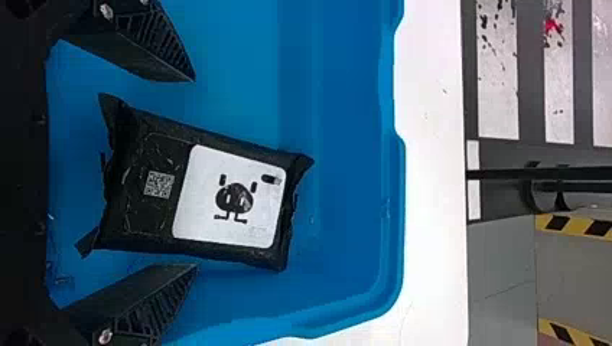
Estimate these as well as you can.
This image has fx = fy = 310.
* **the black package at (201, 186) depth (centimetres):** 18.7
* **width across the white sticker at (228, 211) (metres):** 0.067
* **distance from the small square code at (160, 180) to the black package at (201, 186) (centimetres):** 2.3
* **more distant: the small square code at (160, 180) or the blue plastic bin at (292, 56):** blue plastic bin
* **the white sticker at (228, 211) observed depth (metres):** 0.198
